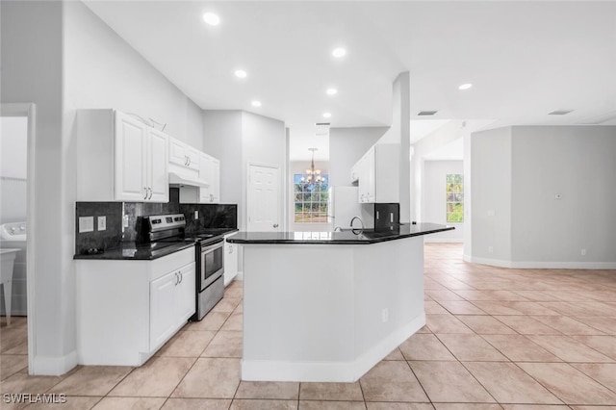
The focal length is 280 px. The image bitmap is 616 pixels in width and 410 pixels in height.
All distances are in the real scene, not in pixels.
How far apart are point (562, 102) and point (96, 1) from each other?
20.8 feet

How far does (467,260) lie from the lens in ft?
21.9

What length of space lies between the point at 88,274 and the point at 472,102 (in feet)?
18.1

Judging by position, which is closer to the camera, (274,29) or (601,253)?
(274,29)

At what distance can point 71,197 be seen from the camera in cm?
228

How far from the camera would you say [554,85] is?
393 cm

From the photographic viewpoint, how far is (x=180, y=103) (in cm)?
421

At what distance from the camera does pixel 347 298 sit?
7.18 feet

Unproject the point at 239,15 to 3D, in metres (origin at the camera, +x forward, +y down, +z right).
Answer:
(2.52, -1.69, -0.62)

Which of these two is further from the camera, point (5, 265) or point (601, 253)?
point (601, 253)

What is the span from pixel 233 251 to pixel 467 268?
4913 mm

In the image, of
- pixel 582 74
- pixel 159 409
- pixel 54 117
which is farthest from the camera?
pixel 582 74

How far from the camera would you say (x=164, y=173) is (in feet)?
9.93

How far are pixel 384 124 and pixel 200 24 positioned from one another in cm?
428

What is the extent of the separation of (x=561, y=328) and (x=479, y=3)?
343 cm

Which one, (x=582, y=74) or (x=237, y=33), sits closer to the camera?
(x=237, y=33)

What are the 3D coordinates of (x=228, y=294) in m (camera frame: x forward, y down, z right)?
(4.19, 1.34, -1.18)

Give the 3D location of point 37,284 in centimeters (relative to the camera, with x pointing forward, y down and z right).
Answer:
(218, 62, -210)

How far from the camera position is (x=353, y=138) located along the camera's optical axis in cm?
622

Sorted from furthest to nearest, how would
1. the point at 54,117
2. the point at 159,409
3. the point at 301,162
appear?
the point at 301,162, the point at 54,117, the point at 159,409

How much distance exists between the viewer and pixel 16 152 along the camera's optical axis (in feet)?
11.5

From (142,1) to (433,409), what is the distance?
382 cm

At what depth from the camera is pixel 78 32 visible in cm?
236
